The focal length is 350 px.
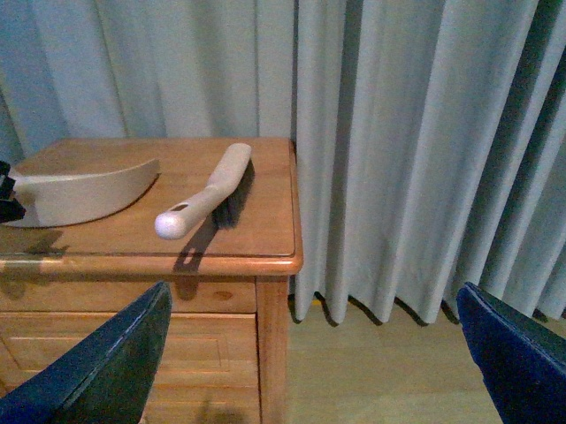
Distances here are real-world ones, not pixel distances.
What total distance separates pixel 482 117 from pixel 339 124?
28.2cm

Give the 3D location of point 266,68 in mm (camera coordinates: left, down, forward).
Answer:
(32, -289, 685)

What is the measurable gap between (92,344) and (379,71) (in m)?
0.717

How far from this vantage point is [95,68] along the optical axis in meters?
0.681

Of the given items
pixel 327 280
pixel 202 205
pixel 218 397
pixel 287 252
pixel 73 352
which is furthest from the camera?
pixel 327 280

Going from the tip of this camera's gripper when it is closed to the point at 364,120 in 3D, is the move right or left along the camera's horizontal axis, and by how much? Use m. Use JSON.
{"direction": "right", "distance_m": 0.154}

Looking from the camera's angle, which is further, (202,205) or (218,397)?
(218,397)

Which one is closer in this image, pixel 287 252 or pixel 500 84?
pixel 287 252

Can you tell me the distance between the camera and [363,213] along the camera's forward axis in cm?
87.8

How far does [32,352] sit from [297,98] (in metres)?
0.604

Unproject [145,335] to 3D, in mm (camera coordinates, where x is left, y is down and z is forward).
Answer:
(33, 29, 84)

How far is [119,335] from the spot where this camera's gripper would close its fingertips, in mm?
50

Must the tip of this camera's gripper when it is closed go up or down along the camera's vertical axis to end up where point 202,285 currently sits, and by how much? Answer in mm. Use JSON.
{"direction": "down", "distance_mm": 61}

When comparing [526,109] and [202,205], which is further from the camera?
[526,109]

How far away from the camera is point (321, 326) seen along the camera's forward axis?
1.058 metres

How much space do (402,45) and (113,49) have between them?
1.840 ft

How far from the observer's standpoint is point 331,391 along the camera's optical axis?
0.865 metres

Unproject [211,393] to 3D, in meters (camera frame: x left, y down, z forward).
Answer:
(0.108, 0.269, 0.530)

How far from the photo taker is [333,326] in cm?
105.9

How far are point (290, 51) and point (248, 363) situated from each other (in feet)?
1.822

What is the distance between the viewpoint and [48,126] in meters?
0.759

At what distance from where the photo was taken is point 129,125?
0.772 metres

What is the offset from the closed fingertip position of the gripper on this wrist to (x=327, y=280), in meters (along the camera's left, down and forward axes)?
(-0.120, 0.163, 0.915)

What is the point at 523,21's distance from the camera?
0.577m

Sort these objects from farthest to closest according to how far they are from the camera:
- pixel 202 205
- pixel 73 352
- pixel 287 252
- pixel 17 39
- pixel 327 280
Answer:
pixel 327 280, pixel 17 39, pixel 287 252, pixel 202 205, pixel 73 352

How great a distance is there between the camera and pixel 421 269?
3.249 ft

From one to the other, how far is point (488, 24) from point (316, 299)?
858mm
